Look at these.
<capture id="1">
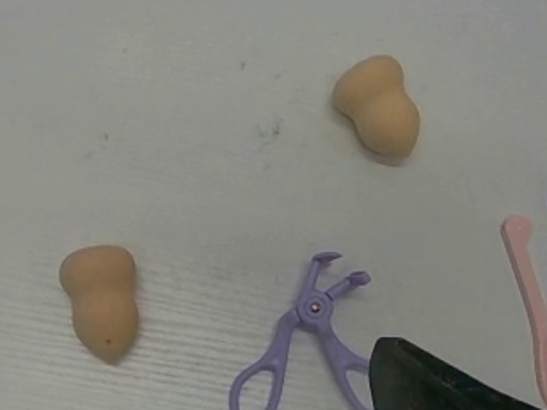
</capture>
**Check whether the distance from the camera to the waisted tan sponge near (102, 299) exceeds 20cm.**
Yes.

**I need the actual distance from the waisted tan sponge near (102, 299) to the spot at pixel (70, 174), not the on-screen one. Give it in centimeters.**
Roughly 8.3cm.

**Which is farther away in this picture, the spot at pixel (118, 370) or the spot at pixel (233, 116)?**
The spot at pixel (233, 116).

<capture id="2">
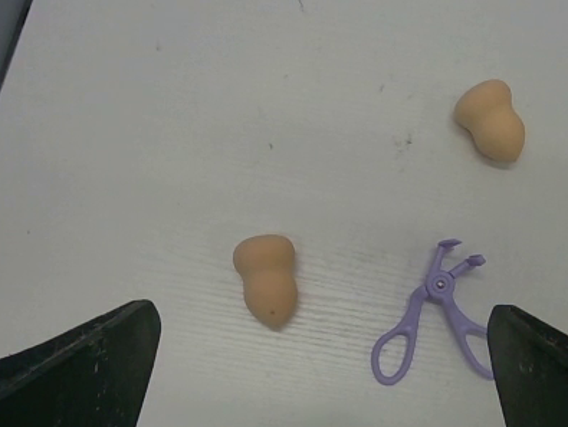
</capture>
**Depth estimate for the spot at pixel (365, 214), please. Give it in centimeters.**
Roughly 37.5cm.

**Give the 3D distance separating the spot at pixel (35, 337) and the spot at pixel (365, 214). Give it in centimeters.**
Roughly 22.6cm.

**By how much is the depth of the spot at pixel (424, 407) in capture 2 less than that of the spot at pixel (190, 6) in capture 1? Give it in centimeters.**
8.2cm.

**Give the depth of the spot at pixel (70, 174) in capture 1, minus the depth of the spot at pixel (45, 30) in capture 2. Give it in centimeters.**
-6.1cm.

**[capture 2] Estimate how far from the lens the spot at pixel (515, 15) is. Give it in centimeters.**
Roughly 41.3cm.

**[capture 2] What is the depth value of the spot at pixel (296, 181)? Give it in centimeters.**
Roughly 38.5cm.

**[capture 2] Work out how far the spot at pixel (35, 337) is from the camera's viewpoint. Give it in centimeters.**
Roughly 36.6cm.

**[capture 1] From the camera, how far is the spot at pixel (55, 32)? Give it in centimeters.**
Roughly 39.9cm.

